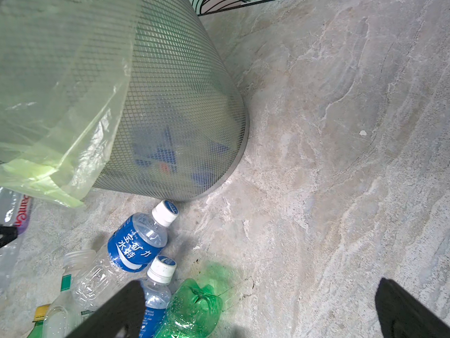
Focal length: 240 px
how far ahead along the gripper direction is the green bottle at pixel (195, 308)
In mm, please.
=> Around 105 mm
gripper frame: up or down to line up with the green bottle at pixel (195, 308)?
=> Down
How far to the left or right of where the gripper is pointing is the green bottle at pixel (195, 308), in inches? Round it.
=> Left 3 in
